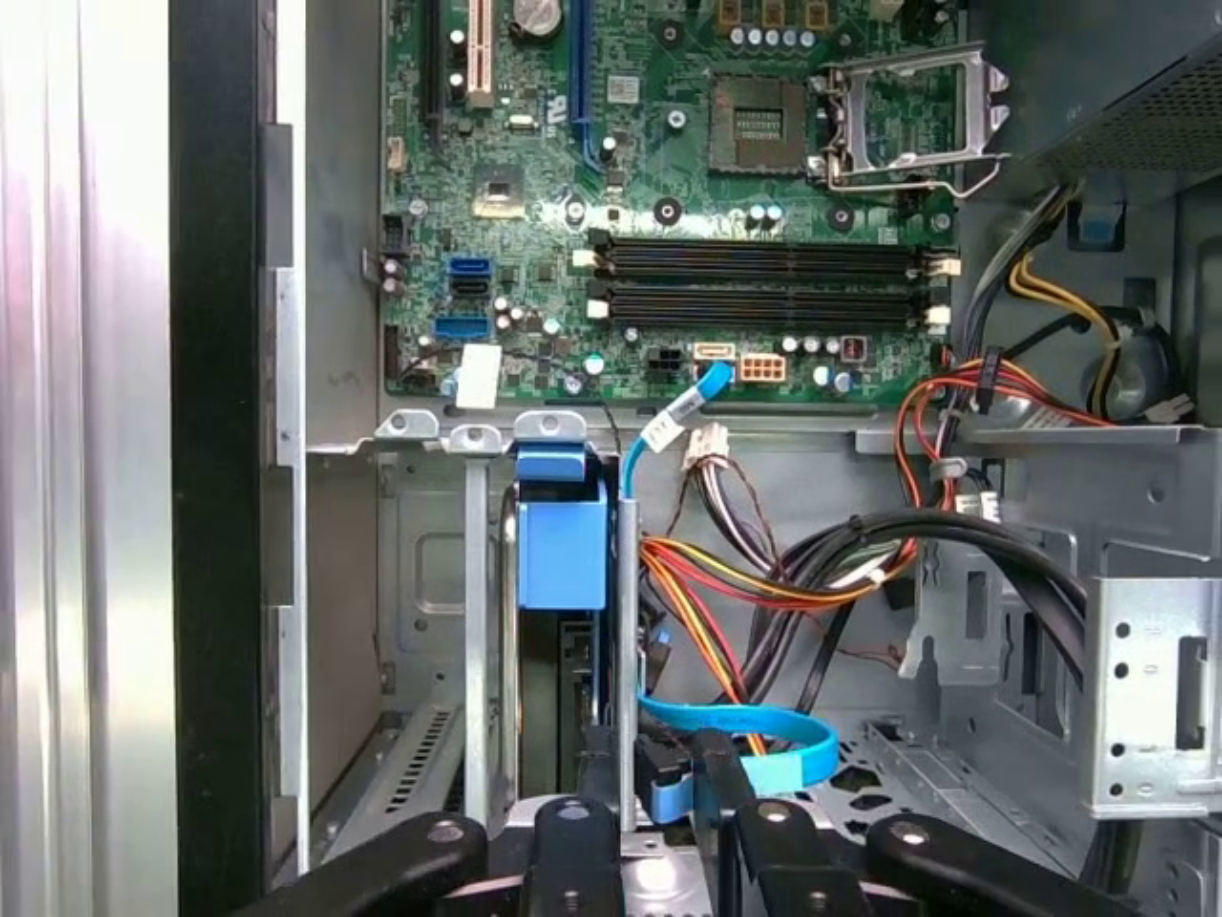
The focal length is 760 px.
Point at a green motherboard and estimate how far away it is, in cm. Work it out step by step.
Position in the image: (604, 209)
Edges: (384, 198), (951, 204)
Apparent size = sqrt((951 - 384)^2 + (204 - 198)^2) = 567 px
Actual size ≈ 24.2 cm
Distance = focal length * actual size / apparent size = 760 * 24.2 / 567 = 32.4 cm
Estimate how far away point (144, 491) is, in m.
0.333
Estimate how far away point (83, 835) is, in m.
0.338
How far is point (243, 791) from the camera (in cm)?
16.5
